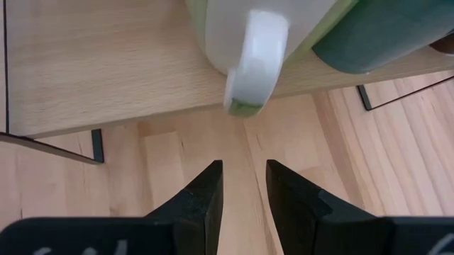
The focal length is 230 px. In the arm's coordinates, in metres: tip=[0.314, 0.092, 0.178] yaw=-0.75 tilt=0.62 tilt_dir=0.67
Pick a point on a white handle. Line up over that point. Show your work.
White handle: at (251, 78)
Spot straight below the gripper: (217, 181)
Offset right in the image ≈ -0.005 m (as if seen from straight overhead; perspective puts the point's pixel right of the landing spot)
Offset up in the image ≈ 0.028 m
Image right, in the arm's axes = (cos(yaw), sin(yaw)) = (cos(-0.75), sin(-0.75)) = (0.732, -0.682)
Image up, in the arm's axes = (-sin(yaw), cos(yaw)) = (0.682, 0.732)
Move = offset right × image right + offset up × image up = -0.005 × (0.732, -0.682) + 0.028 × (0.682, 0.732) = (0.015, 0.024) m
Goal = tip + move = (0.314, 0.092) + (0.015, 0.024) = (0.329, 0.116) m
Length of the move = √(0.015² + 0.024²) = 0.028 m
Lined up before the move (within 0.02 m)? 0.028 ≥ 0.02, so no
